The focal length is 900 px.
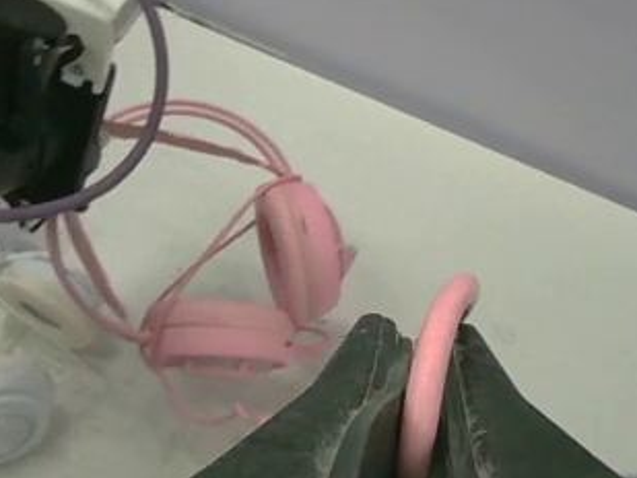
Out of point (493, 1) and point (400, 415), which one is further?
point (493, 1)

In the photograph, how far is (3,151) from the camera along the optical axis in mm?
482

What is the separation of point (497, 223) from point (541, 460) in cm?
78.7

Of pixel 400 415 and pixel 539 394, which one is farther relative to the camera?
pixel 539 394

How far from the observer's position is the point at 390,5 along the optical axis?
899mm

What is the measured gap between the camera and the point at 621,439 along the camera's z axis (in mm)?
693

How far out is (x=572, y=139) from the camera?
2.832 ft

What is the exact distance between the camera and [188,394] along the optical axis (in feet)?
2.436

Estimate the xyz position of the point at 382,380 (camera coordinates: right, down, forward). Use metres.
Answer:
(0.008, 0.018, 0.113)

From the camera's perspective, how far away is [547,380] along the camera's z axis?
734mm

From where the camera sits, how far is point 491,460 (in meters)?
0.081

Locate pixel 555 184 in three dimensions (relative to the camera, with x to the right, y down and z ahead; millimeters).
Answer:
(242, -55, 887)

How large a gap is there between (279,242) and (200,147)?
0.998 ft

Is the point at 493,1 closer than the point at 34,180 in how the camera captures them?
No

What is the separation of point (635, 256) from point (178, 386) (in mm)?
430

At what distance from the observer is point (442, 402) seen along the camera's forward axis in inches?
4.29

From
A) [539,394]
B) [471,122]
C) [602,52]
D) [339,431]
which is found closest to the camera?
[339,431]

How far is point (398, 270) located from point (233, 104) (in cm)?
28.9

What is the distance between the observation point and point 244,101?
98.6 centimetres

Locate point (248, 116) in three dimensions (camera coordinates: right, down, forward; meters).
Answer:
(-0.071, -0.131, 0.968)

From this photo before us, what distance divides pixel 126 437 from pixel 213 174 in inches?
11.58

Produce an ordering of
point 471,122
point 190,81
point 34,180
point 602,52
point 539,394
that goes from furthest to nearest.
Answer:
point 190,81
point 471,122
point 602,52
point 539,394
point 34,180

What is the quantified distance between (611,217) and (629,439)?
0.803ft
